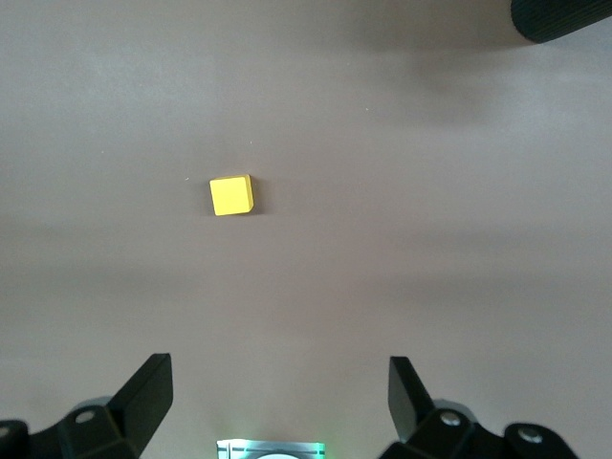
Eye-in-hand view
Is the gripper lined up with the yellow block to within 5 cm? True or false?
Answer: False.
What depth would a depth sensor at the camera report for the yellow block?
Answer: Roughly 51.8 cm.
